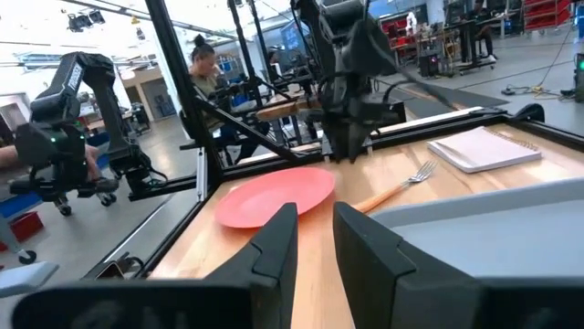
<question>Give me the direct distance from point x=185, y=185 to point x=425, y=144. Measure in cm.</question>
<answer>Around 63.5 cm, point to point.</answer>
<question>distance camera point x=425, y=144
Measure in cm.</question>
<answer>Approximately 68.2 cm.</answer>
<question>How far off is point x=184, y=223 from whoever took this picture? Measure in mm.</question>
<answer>Somewhere near 618 mm.</answer>
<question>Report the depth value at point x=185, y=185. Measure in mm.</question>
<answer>Somewhere near 834 mm.</answer>
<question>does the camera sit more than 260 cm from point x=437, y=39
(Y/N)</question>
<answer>Y</answer>
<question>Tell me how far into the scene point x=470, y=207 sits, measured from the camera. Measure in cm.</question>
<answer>Estimated at 39.0 cm.</answer>
